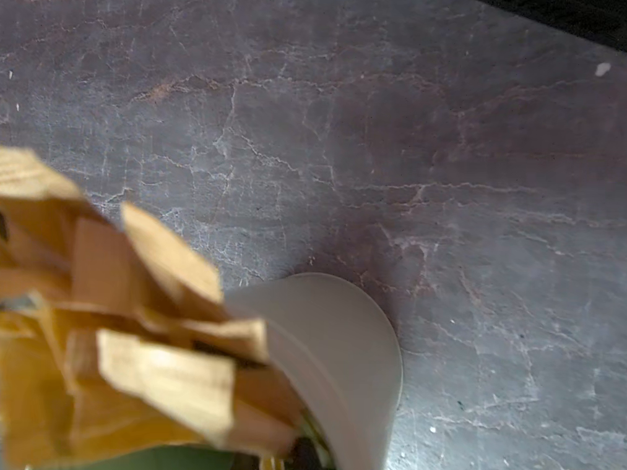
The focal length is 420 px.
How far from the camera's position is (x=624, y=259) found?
0.22 meters

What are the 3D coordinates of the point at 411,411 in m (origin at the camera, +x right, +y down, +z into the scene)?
(0.056, 0.095, 0.247)

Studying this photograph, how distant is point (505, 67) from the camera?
0.786 ft

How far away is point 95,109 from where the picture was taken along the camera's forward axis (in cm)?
31.3

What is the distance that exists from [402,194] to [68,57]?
28.3cm

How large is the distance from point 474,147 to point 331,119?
85mm

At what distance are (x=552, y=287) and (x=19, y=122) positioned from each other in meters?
0.41

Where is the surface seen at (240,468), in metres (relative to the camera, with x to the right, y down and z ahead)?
(-0.015, 0.043, 0.083)

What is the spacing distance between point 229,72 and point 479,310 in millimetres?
212

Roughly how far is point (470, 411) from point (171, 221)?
220 mm

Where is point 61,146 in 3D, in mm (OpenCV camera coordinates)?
(-204, -67, 321)

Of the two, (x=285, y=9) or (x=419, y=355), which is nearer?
(x=419, y=355)

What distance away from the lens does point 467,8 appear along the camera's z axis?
0.805ft

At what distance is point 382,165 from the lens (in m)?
0.26

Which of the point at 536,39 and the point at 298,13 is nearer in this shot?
the point at 536,39

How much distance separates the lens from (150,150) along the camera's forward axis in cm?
29.9

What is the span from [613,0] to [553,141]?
0.06 m

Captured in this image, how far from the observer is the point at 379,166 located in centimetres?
25.6

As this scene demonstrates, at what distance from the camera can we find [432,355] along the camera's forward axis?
0.24 m

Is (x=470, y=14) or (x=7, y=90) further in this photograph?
(x=7, y=90)

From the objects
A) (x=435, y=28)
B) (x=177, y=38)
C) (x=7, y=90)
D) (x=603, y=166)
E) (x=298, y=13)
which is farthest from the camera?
(x=7, y=90)

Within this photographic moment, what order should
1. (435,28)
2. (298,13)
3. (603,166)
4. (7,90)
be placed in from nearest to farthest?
(603,166) → (435,28) → (298,13) → (7,90)

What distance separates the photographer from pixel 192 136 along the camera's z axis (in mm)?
290
